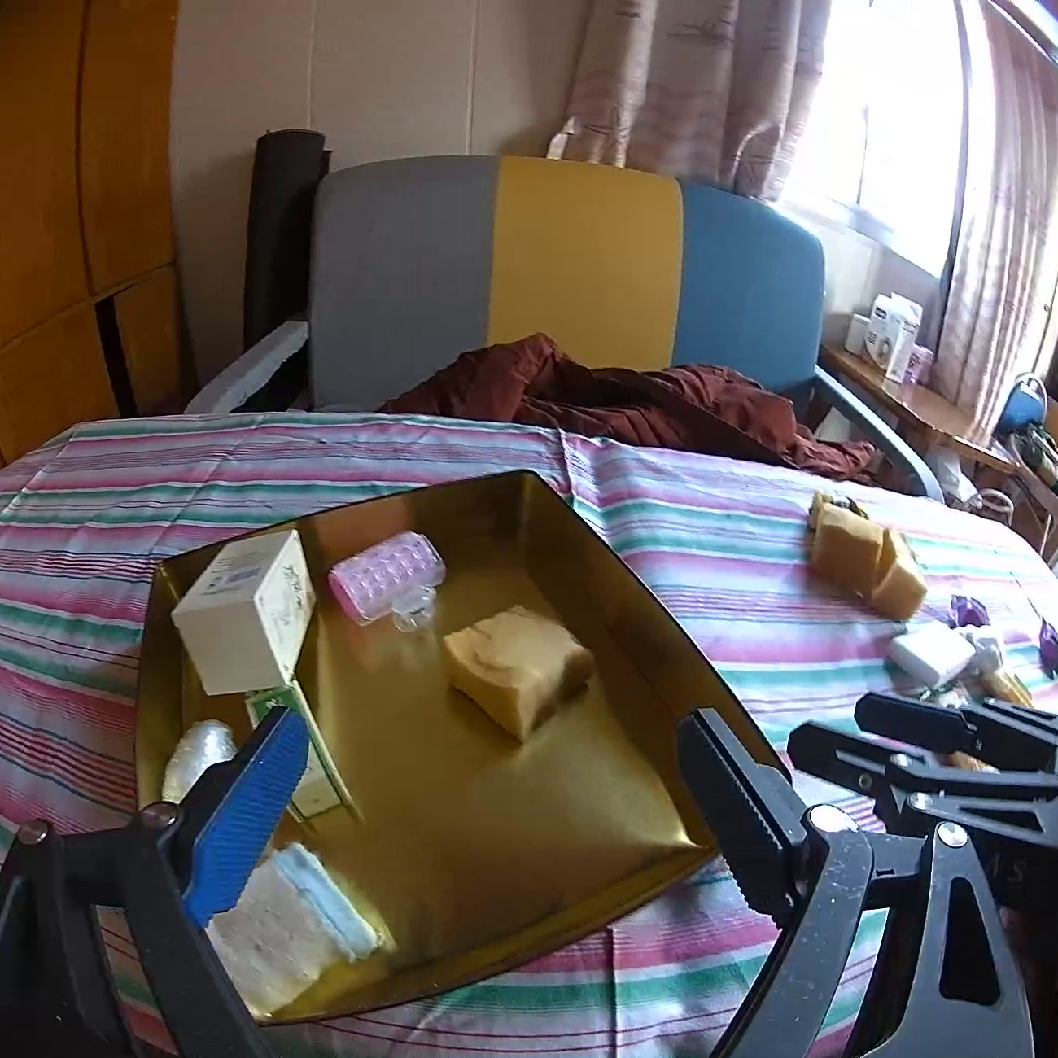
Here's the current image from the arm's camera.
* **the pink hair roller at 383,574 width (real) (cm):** 7.0
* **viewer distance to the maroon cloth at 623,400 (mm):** 614
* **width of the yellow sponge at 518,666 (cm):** 6.5
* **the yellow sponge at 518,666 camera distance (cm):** 25.0
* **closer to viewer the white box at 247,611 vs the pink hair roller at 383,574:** white box
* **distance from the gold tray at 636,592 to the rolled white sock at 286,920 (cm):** 24.0
